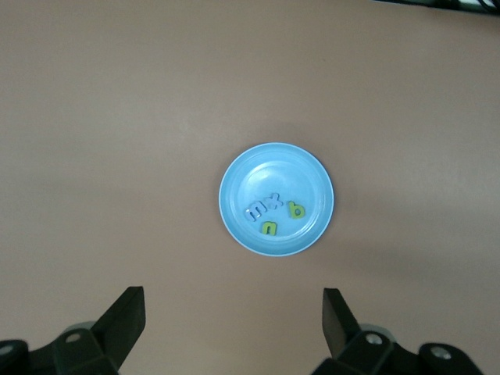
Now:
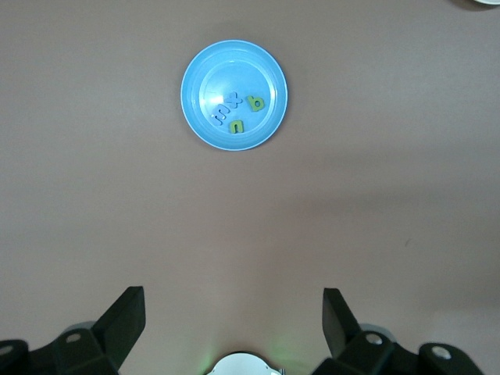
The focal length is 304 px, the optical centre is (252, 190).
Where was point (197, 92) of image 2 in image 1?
[238, 183]
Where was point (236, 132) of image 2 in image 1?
[267, 233]
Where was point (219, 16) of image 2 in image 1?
[281, 115]
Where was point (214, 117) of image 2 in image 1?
[249, 212]
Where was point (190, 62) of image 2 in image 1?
[239, 154]
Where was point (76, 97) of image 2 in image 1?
[119, 154]
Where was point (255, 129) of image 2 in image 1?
[289, 237]
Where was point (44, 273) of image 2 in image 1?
[29, 316]
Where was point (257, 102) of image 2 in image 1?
[297, 210]
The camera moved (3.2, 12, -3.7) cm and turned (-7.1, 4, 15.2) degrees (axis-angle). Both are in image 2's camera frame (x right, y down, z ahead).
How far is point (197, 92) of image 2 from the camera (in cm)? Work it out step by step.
Match in image 1: (238, 183)
Lens distortion: small
Without the rotation = (238, 183) rotated by (7.1, -4, -15.2) degrees = (210, 152)
Disparity in y = 152 - 92 = 60 px
Pixels from centre = 152 - 190 = -38 px
Depth = (focal length * move down - pixels from centre * move ahead) / disparity = (304 * 12 - (-38) * (-3.7)) / 60 = (3648 - 140.6) / 60 = 3507.4 / 60 = 58.5 cm
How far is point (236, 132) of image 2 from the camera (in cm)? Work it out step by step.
Match in image 1: (267, 233)
Lens distortion: small
Without the rotation = (267, 233) rotated by (7.1, -4, -15.2) degrees = (252, 193)
Disparity in y = 193 - 132 = 61 px
Pixels from centre = 193 - 190 = 3 px
Depth = (focal length * move down - pixels from centre * move ahead) / disparity = (304 * 12 - 3 * (-3.7)) / 61 = (3648 - (-11.1)) / 61 = 3659.1 / 61 = 60.0 cm
